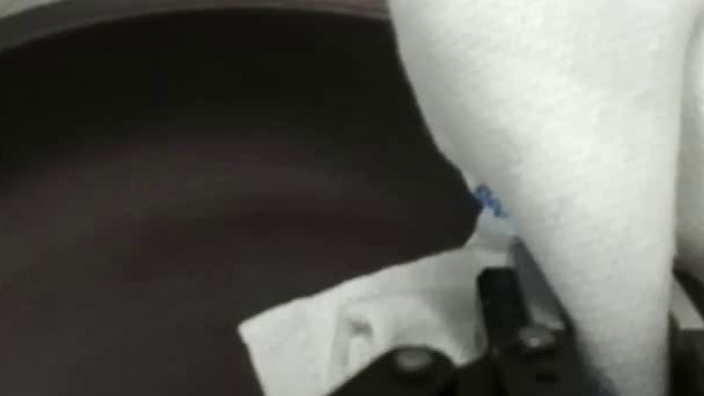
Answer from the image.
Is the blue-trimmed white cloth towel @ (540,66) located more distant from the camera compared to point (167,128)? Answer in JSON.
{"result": false}
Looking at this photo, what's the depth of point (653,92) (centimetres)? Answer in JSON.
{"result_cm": 13}
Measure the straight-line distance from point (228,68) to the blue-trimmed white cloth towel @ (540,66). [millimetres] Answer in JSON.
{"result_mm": 81}
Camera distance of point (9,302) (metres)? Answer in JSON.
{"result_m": 0.22}
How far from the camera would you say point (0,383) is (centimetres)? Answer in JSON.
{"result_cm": 22}
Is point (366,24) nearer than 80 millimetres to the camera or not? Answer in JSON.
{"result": false}
